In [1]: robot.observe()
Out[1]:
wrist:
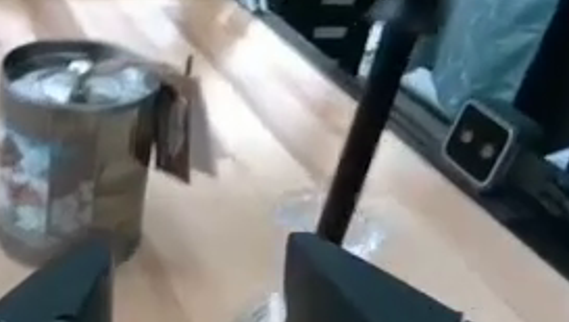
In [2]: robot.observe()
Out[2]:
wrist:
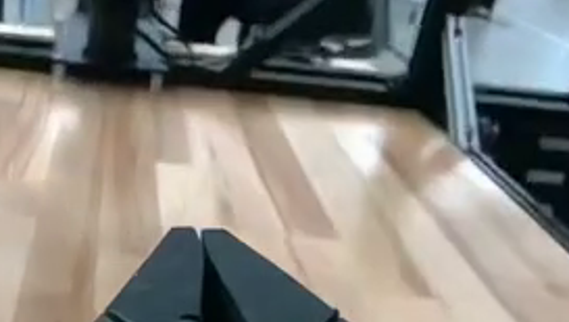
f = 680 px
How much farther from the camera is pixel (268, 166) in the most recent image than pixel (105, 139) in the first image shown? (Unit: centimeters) 32.6 centimeters
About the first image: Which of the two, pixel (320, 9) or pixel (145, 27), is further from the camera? pixel (320, 9)
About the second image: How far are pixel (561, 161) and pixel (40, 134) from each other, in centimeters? ~61.5 centimeters
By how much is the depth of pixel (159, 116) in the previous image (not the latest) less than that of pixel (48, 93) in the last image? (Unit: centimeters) 35.6 centimeters
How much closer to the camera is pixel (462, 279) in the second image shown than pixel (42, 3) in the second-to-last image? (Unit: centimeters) 12.5 centimeters
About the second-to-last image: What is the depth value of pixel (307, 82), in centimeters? ~58.5 centimeters
